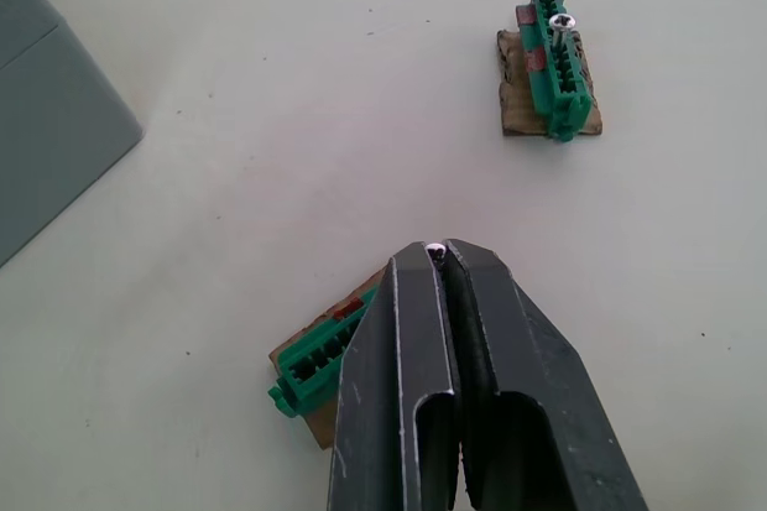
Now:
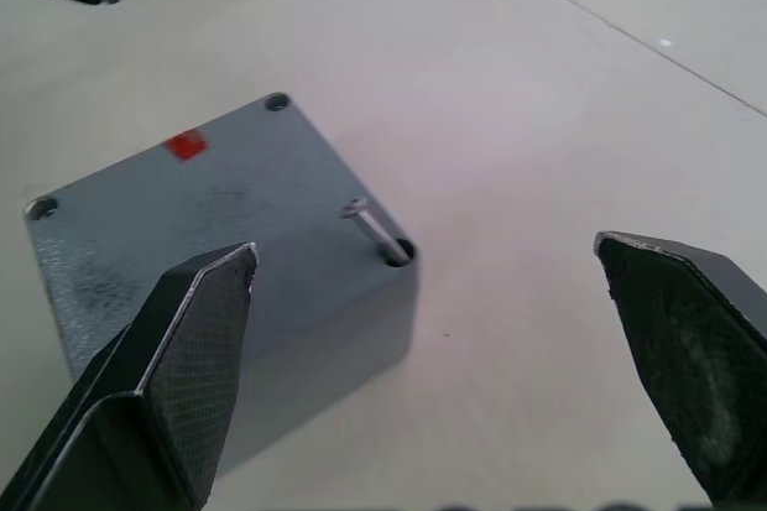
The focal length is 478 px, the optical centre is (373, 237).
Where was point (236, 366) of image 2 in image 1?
on the gripper
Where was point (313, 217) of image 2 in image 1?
out of view
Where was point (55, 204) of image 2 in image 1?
out of view
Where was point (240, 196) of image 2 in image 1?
out of view
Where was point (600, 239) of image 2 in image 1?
on the gripper
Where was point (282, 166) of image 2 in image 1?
out of view
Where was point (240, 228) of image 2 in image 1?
out of view
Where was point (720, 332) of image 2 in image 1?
on the gripper
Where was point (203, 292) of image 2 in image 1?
on the gripper
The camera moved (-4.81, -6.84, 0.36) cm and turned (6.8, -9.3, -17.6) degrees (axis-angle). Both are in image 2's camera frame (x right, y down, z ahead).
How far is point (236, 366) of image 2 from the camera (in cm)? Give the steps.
Match in image 1: it moves with the camera, so can't triangulate
Estimated depth ≈ 8.6 cm
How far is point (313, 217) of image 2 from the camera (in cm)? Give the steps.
Match in image 1: out of view, so can't triangulate
Estimated depth ≈ 12.5 cm
